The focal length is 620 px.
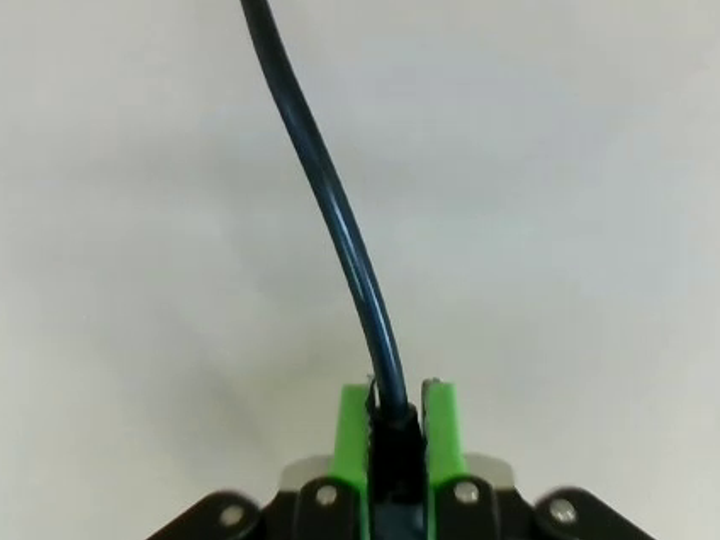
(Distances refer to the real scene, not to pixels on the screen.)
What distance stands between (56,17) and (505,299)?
0.712 ft

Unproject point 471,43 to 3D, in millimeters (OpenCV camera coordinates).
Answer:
(43, -89, 228)

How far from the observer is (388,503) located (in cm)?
13.0

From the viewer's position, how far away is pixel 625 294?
0.822ft

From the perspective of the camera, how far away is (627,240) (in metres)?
0.247

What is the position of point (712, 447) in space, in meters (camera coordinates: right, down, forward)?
(0.179, 0.092, 0.269)

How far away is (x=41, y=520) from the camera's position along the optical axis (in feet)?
0.800

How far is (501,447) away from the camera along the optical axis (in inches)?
10.12

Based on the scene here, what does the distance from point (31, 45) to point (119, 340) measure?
126 millimetres

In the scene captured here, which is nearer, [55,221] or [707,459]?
[55,221]

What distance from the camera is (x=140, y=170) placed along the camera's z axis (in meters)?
0.225

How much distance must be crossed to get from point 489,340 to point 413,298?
0.037 meters

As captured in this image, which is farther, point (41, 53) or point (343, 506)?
point (41, 53)

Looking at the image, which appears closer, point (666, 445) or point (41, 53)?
point (41, 53)

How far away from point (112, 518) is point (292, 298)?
0.436ft

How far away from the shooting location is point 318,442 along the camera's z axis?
0.249m

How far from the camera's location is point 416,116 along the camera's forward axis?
231 mm

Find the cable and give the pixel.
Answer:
(294,123)
